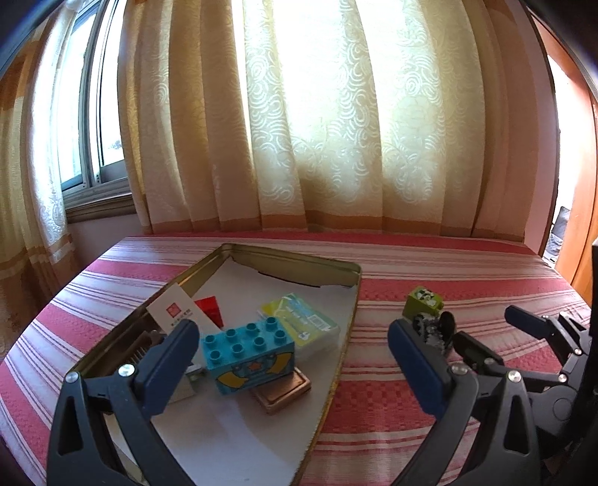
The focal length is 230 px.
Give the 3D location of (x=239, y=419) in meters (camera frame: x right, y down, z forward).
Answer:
(-0.041, 0.127, 0.141)

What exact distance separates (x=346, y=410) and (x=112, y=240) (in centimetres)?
76.8

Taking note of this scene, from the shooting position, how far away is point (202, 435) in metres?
0.12

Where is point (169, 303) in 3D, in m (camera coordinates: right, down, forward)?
(-0.112, 0.043, 0.183)

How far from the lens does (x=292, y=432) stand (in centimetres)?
13.3

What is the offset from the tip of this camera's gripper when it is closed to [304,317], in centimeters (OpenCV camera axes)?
(1.2, 2.4, 8.1)

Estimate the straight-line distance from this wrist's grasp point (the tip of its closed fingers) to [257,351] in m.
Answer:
0.04

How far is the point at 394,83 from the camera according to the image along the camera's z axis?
1.021 ft

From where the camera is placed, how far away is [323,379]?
175mm

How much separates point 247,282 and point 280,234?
185 millimetres

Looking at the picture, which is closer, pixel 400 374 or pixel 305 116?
pixel 400 374

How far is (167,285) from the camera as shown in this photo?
0.23 meters

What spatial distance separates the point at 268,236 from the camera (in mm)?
463

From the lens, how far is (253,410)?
0.15m

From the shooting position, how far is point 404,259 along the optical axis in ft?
1.21

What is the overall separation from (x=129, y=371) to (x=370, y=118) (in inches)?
17.44

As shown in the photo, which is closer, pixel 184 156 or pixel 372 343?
pixel 372 343

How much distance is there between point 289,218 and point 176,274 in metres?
0.24

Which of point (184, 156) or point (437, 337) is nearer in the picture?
point (437, 337)

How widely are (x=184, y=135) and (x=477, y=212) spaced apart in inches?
26.56

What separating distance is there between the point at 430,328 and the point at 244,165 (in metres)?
0.40

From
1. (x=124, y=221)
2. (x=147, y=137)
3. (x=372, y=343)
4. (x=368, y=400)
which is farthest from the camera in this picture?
(x=124, y=221)

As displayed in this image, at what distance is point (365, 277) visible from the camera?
32.7 centimetres

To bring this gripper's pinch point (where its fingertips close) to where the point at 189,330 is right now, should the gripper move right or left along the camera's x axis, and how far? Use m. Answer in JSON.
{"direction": "left", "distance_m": 0.049}

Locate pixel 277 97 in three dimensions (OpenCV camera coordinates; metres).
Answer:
(-0.026, -0.274, 0.327)

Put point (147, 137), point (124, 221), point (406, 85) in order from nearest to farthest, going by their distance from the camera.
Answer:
point (406, 85)
point (147, 137)
point (124, 221)

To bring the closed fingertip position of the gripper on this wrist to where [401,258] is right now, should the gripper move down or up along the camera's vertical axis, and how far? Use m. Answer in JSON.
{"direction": "up", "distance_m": 0.030}
